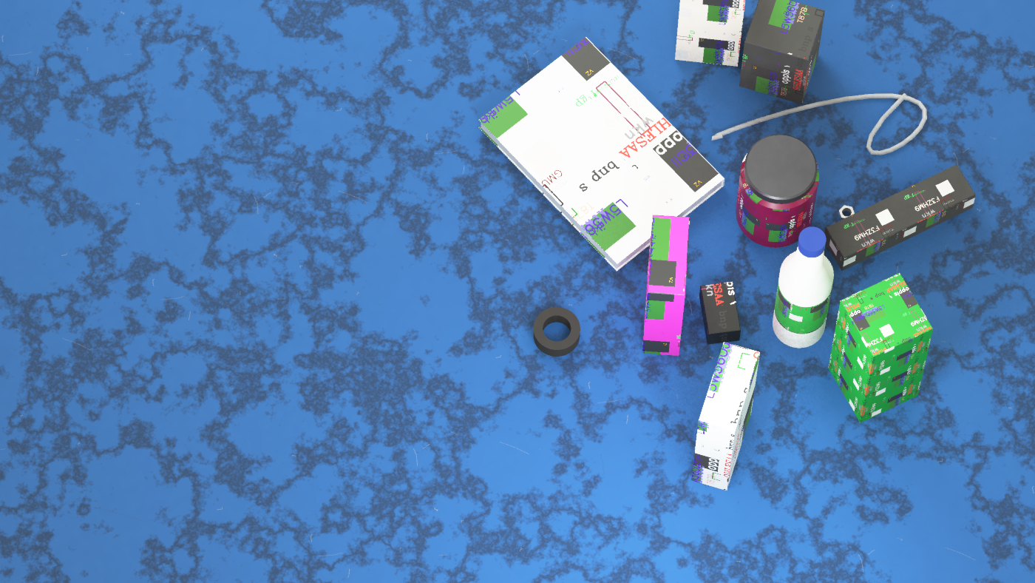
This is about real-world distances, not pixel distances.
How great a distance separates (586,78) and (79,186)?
59.9cm

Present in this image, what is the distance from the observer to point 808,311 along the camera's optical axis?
5181mm

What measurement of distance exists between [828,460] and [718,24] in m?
0.52

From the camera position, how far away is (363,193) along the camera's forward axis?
5348 millimetres

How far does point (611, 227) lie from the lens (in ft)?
17.42

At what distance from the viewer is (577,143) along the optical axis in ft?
17.56

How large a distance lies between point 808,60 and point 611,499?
554 mm

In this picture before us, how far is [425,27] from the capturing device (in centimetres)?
543.6

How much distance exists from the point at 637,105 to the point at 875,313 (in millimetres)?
453

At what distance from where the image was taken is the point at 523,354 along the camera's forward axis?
526.8 centimetres

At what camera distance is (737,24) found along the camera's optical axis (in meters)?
5.32

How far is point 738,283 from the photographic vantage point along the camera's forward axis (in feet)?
17.41

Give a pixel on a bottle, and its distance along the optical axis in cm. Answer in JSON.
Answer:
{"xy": [803, 291], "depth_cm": 514.0}

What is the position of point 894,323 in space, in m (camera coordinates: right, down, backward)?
(0.412, 0.035, -5.079)

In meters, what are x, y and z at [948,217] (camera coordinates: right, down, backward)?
(0.495, -0.084, -5.335)
